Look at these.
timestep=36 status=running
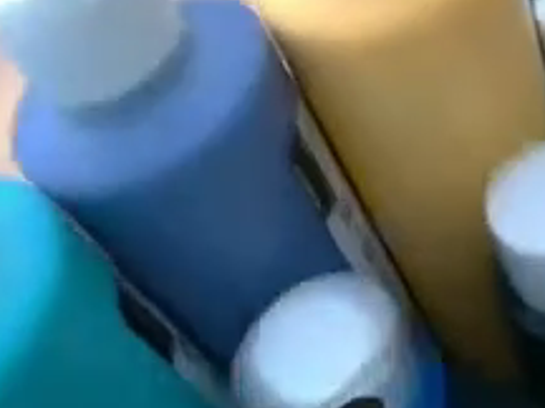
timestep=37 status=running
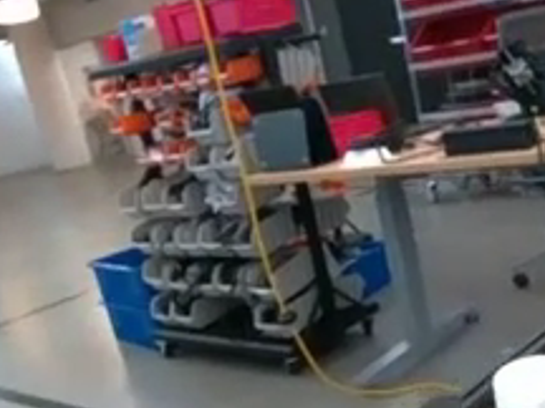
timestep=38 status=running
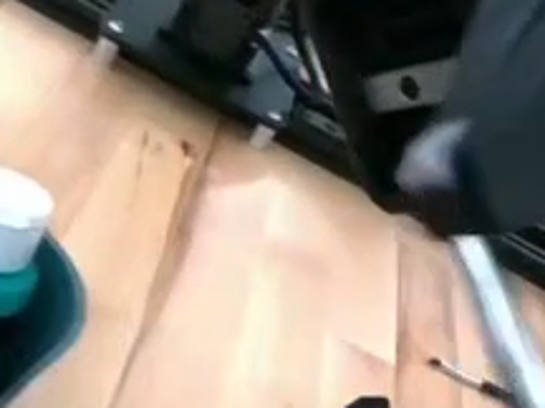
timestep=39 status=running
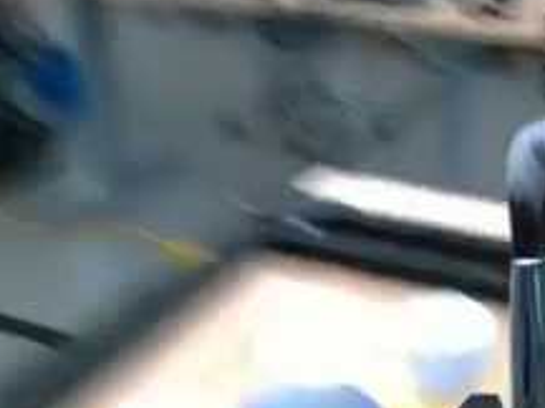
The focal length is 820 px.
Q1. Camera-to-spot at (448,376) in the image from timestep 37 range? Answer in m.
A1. about 2.626 metres

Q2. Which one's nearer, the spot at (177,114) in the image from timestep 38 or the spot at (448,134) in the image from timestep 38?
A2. the spot at (448,134) in the image from timestep 38

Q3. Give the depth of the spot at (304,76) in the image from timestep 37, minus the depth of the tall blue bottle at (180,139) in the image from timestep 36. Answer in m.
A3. 2.909 metres

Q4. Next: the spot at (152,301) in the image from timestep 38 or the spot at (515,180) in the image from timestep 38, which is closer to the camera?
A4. the spot at (515,180) in the image from timestep 38

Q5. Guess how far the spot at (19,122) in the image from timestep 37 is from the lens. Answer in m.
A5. about 6.302 metres

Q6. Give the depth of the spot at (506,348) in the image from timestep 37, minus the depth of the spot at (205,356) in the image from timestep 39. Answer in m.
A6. 2.140 metres

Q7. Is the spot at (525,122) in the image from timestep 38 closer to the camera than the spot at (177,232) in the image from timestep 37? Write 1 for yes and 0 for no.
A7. 1

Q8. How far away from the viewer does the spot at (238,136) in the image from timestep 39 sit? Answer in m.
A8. about 3.468 metres

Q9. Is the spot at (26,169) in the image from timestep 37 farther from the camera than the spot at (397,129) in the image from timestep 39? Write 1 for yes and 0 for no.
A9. 1

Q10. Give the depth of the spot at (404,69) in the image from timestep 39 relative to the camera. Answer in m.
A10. about 3.688 metres

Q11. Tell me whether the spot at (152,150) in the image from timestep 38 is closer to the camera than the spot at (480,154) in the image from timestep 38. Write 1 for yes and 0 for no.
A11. 0

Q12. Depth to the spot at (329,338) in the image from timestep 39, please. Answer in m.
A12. about 0.571 metres

